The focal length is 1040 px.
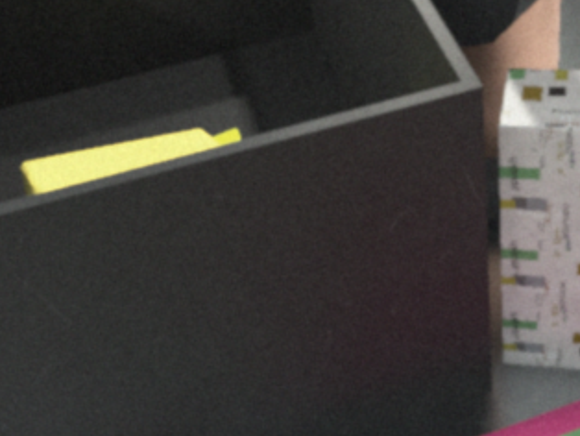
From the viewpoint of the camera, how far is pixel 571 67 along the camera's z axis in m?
0.789

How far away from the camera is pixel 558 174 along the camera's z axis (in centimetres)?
48.9

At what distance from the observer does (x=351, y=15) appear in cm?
67.5

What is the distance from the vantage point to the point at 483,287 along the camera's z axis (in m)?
0.525

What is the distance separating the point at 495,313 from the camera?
0.630 meters

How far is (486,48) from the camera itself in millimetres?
621

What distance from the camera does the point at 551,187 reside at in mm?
496
